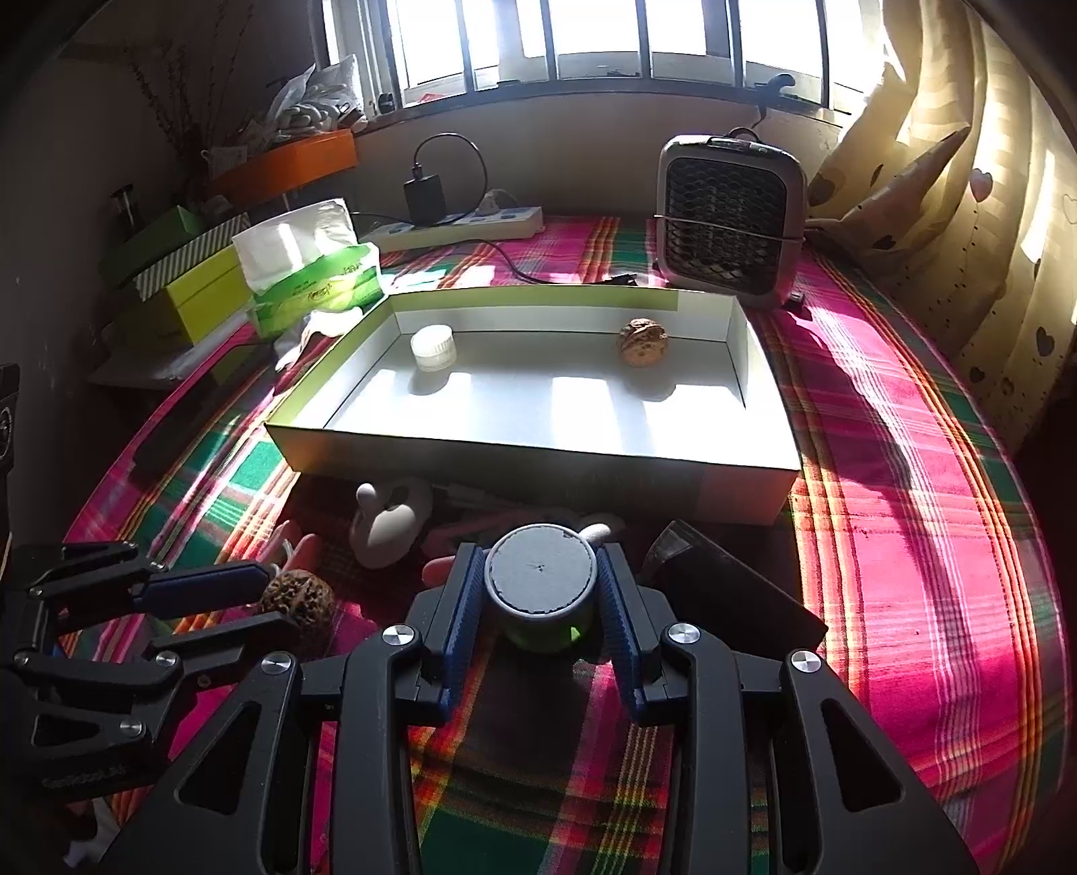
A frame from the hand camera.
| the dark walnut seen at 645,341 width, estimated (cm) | 2.8 |
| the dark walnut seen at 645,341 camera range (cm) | 22.1 |
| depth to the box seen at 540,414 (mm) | 214 |
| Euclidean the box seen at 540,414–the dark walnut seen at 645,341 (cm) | 7.3 |
